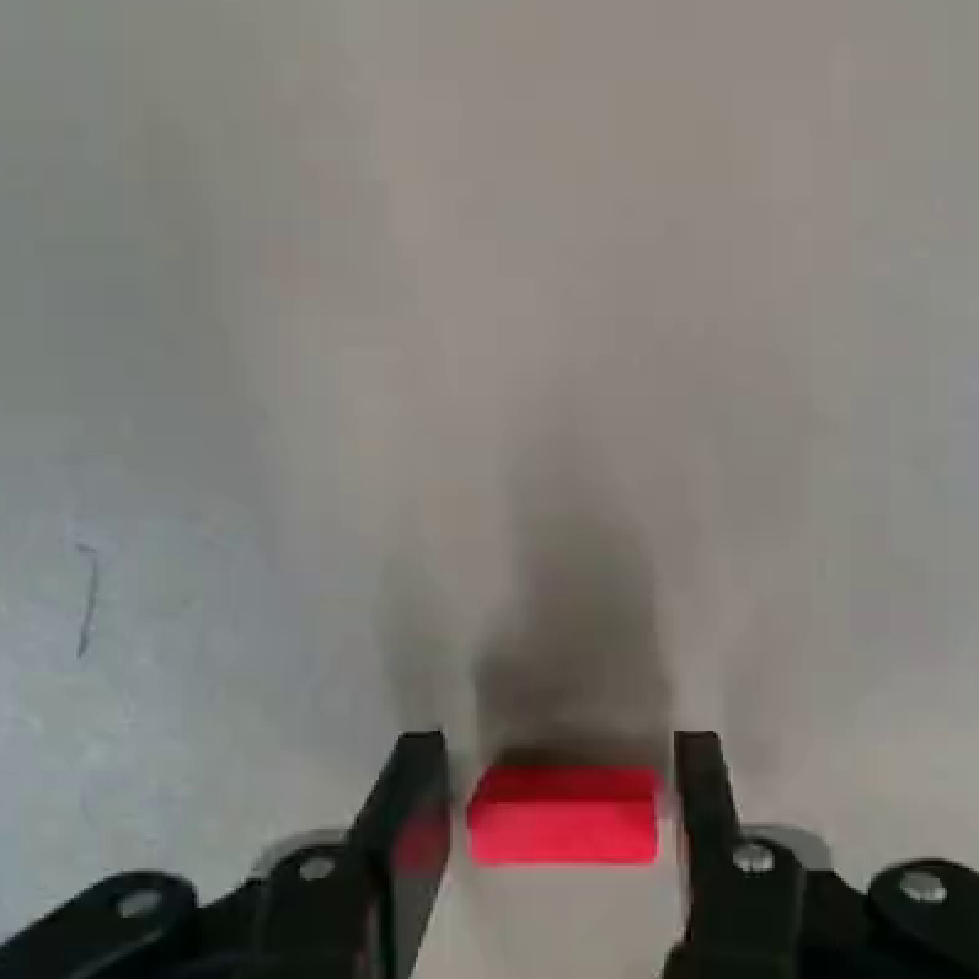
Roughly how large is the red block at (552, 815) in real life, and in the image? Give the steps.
True span ≈ 3.1 cm
Opposite edges: (468, 815), (655, 815)
Span in the image = 655 − 468 = 187 px
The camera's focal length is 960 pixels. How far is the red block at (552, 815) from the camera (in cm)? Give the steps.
Depth = focal length × true span / span in the image = 960 × 3.1 / 187 = 15.9 cm
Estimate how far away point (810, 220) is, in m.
0.154
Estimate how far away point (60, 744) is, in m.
0.172
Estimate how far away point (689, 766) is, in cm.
13.2
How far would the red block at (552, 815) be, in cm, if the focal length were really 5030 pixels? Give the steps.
Depth = focal length × true span / span in the image = 5030 × 3.1 / 187 = 83.4 cm
